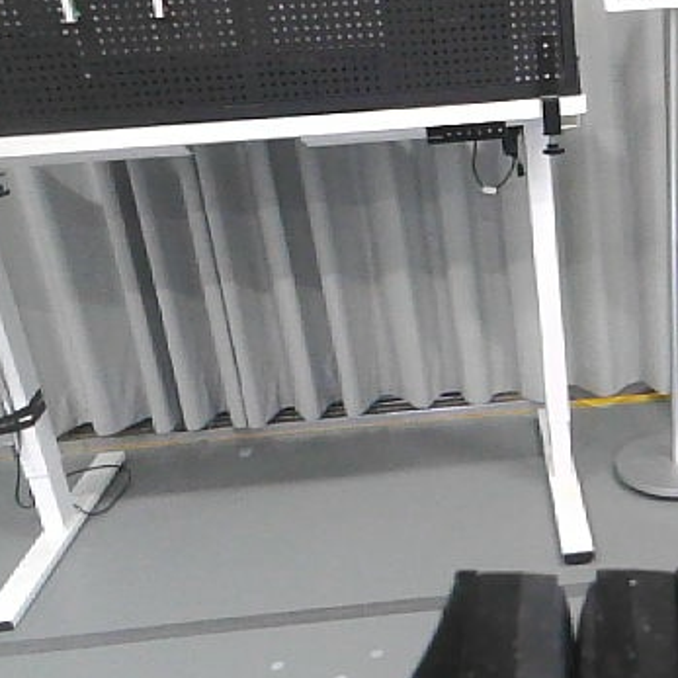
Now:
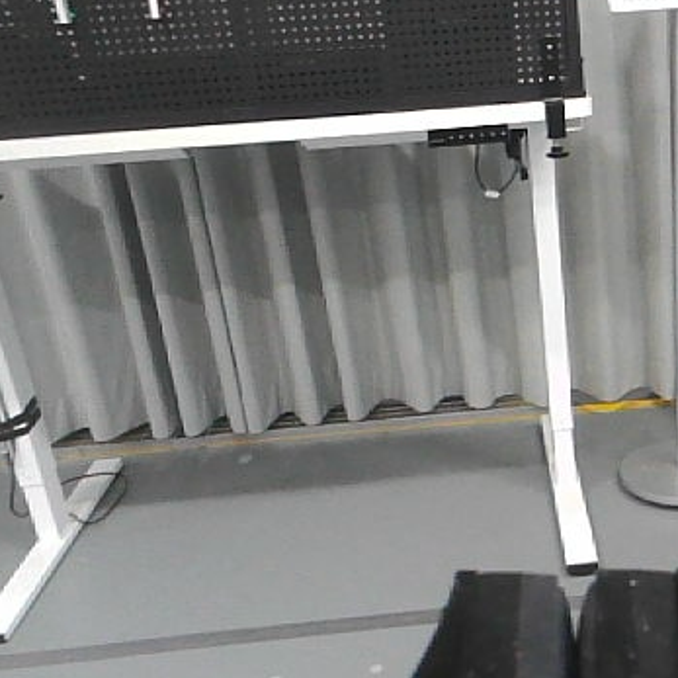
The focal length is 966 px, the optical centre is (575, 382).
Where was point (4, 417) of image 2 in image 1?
[10, 409]
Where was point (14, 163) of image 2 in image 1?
[19, 159]
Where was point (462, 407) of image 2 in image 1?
[460, 402]
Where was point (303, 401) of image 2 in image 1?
[303, 396]
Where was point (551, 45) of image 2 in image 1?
[547, 44]
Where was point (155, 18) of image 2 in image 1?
[159, 17]
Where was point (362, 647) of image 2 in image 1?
[362, 634]
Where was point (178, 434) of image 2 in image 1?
[180, 428]
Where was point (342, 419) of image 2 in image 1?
[342, 413]
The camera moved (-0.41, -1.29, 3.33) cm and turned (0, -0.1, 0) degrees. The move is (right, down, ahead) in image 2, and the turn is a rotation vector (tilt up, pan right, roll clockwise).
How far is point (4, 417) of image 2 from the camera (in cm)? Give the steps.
Same point in image 1: (10, 409)
Lens distortion: small
Corrected for the turn = (10, 409) rotated by (0, 0.1, 0) degrees = (12, 409)
Shift in x = 12 − 4 = 8 px, too small to triangulate
Depth by eye ≈ 183.9 cm
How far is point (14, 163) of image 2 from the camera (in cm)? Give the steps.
Same point in image 1: (19, 159)
Lens distortion: small
Corrected for the turn = (19, 159) rotated by (0, 0.1, 0) degrees = (21, 159)
Shift in x = 21 − 14 = 7 px, too small to triangulate
Depth by eye ≈ 145.9 cm
